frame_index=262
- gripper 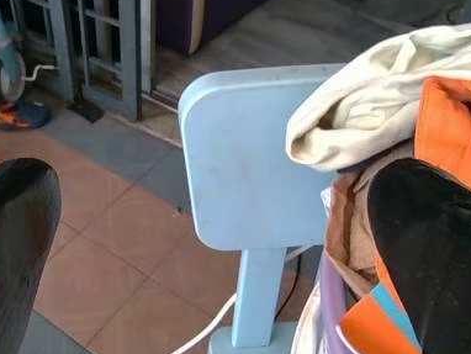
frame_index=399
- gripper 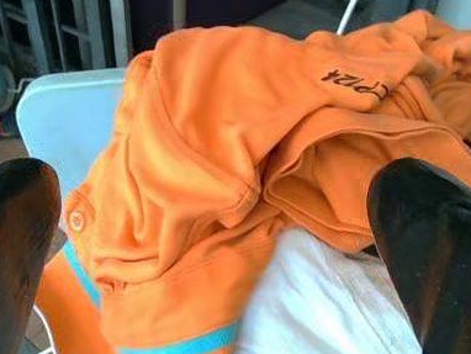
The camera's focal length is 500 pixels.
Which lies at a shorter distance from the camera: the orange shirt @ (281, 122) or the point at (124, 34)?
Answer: The orange shirt @ (281, 122)
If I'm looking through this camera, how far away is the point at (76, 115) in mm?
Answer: 464 mm
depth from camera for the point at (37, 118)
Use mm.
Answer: 465 mm
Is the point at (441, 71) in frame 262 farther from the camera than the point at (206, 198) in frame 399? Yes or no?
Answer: Yes
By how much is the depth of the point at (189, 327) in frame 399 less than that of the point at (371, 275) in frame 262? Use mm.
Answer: 86 mm
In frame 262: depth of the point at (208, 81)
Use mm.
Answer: 424 mm
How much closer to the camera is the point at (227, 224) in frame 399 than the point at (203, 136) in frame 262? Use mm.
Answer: 203 mm
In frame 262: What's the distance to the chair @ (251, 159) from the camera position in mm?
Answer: 450 mm
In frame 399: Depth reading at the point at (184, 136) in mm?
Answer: 251 mm
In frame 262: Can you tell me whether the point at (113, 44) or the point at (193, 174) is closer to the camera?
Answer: The point at (193, 174)
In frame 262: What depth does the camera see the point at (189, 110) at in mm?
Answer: 419 mm
